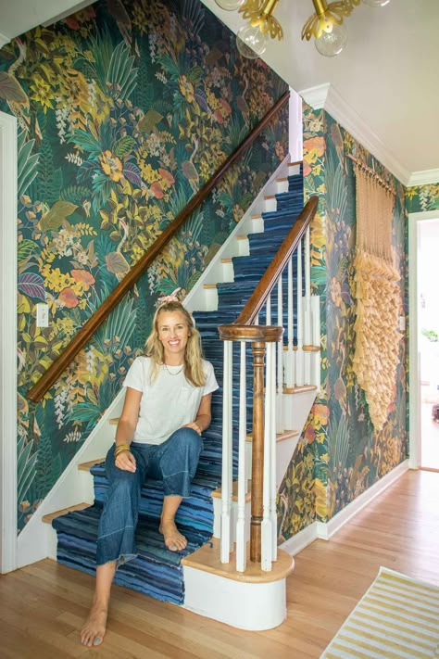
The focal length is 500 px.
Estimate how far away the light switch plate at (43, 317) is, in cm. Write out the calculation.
Edge pixels: (42, 303), (42, 328)
True size ≈ 11.6 cm
Size in the image = 328 − 303 = 25 px
Depth = focal length × true size ÷ size in the image = 500 × 11.6 ÷ 25 = 232.0 cm
